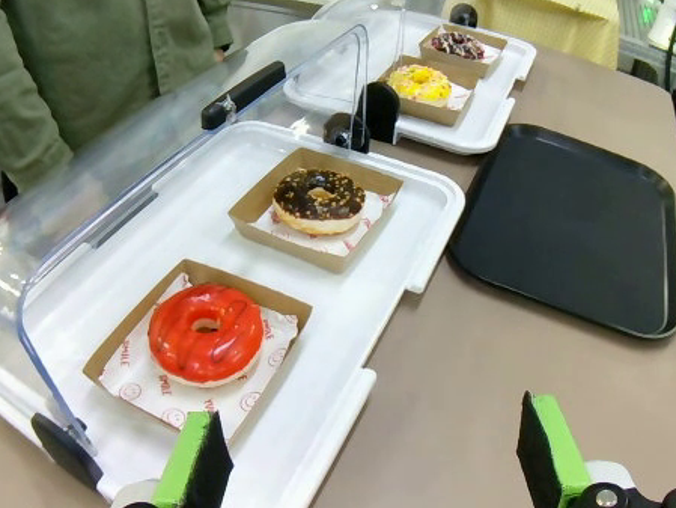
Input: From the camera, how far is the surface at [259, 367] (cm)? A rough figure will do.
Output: Roughly 43 cm.
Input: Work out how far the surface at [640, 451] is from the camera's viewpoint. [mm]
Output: The depth is 385 mm.
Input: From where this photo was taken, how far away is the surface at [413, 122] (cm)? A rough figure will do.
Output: That's 72 cm.
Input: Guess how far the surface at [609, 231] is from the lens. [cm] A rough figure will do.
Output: 60 cm, roughly.
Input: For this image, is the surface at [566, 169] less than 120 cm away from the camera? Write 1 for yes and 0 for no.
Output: 1
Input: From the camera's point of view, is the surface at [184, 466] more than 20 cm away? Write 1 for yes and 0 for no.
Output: 0
